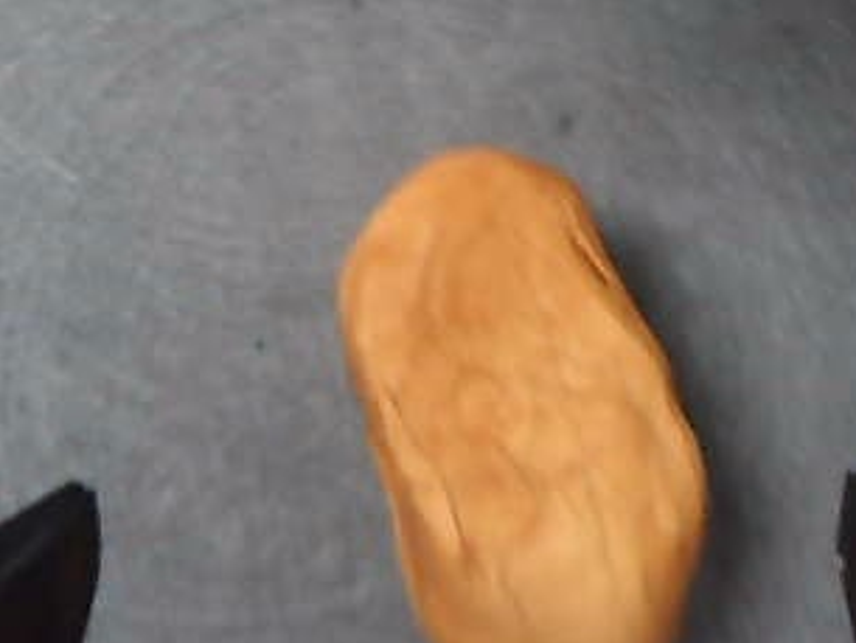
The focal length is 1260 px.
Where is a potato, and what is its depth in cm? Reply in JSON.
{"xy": [537, 453], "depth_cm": 19.4}
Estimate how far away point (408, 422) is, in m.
0.20
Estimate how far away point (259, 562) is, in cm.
22.9
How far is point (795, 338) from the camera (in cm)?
24.4
